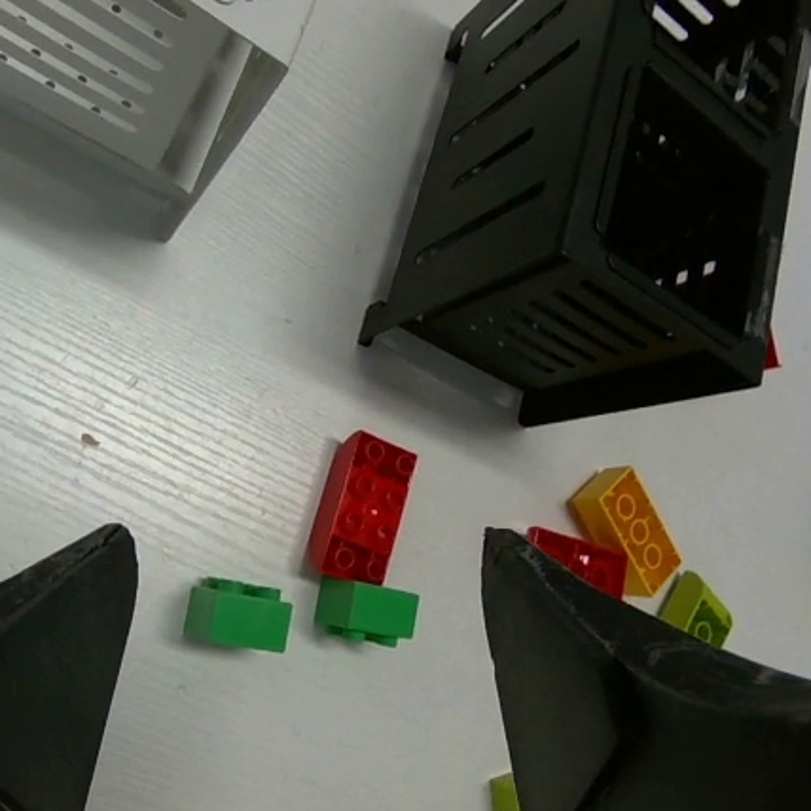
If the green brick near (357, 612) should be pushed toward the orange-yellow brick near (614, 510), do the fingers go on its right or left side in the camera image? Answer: left
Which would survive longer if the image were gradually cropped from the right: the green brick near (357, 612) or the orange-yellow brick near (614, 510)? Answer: the green brick
